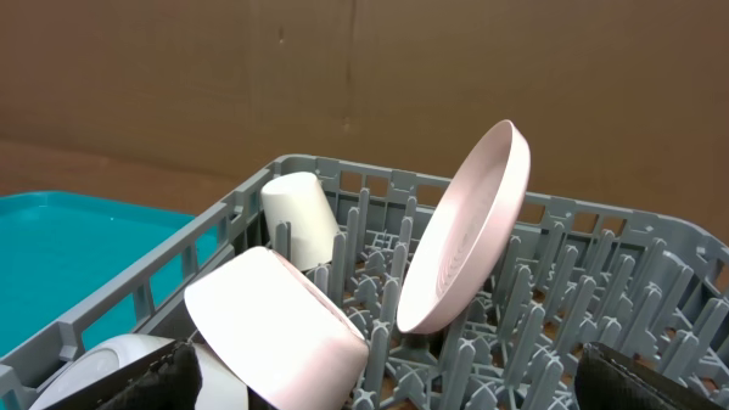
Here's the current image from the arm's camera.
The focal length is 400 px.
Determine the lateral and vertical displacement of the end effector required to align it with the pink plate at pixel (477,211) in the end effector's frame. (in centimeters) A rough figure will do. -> right by 8 / down by 7
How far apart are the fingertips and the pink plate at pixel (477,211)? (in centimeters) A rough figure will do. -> 27
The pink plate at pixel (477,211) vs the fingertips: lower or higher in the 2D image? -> higher
